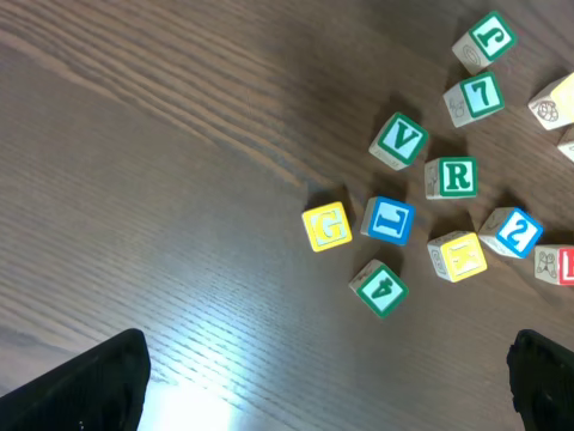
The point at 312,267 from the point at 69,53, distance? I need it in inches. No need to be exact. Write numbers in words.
ten inches
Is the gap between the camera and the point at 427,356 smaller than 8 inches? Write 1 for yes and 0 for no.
0
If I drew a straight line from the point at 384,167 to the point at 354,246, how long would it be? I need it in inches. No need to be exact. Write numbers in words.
three inches
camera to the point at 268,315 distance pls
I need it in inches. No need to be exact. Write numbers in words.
twelve inches
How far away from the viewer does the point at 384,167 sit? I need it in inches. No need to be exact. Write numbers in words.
twelve inches
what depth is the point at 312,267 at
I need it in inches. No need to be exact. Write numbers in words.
twelve inches
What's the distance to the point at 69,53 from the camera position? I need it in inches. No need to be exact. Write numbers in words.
twelve inches
